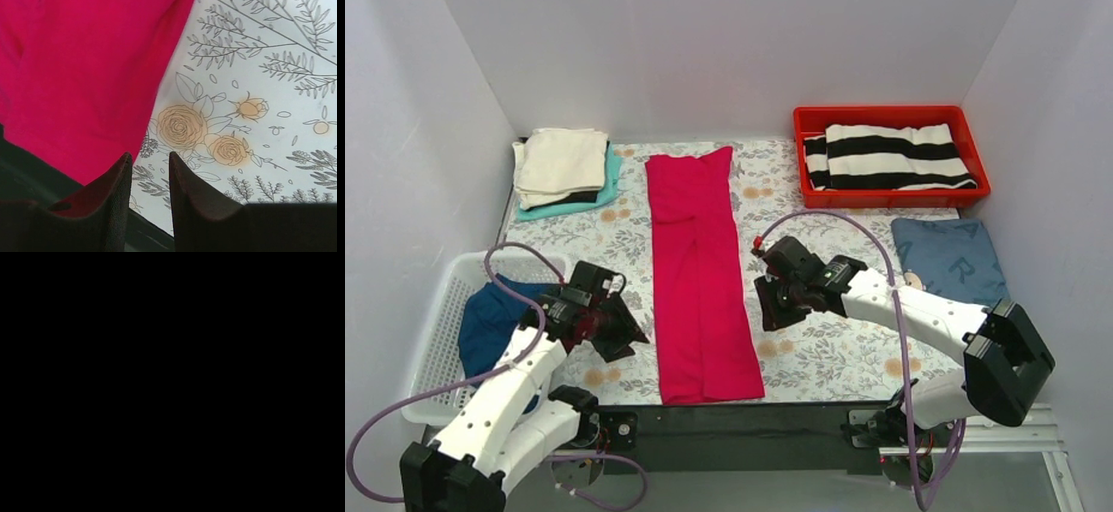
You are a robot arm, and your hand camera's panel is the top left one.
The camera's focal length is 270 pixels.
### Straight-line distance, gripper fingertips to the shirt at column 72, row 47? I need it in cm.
~11.0 cm

